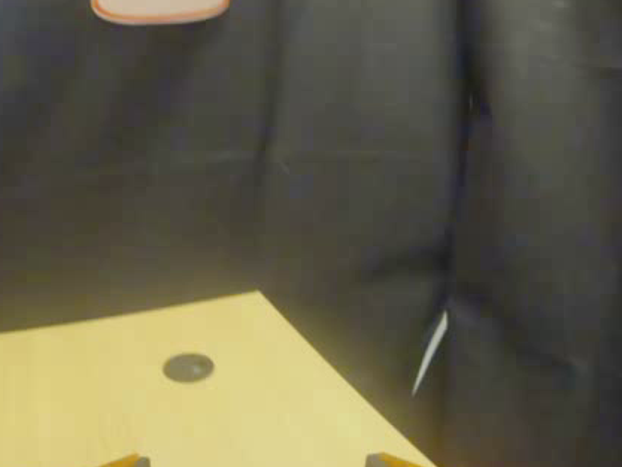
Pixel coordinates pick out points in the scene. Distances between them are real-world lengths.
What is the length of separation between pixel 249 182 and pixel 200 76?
17.6cm

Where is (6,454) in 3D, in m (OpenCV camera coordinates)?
(-0.261, 0.219, 0.314)

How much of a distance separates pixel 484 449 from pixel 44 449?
62.5cm

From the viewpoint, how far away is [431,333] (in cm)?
76.9

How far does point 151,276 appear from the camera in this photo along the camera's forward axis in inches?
24.58

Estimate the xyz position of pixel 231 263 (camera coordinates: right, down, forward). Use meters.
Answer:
(-0.112, 0.048, 0.672)

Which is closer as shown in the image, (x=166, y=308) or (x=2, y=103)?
(x=2, y=103)

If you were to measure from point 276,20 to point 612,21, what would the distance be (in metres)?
0.432

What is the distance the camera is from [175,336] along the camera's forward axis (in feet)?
1.765

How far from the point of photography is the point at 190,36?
542mm

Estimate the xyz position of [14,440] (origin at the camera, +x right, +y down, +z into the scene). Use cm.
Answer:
(-26.3, 21.2, 33.2)

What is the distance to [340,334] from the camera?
738mm

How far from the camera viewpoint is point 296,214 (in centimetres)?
67.5

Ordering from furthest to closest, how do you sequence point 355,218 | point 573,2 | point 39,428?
point 355,218
point 573,2
point 39,428

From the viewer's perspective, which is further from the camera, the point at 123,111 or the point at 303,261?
the point at 303,261

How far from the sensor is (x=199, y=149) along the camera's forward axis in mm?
598

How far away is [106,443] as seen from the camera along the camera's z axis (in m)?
0.350

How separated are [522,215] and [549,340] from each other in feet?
0.625

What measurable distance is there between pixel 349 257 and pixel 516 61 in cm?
39.6

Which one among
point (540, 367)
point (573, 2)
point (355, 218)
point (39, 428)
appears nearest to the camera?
point (39, 428)

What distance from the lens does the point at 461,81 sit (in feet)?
2.139

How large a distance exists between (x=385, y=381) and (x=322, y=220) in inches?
13.50
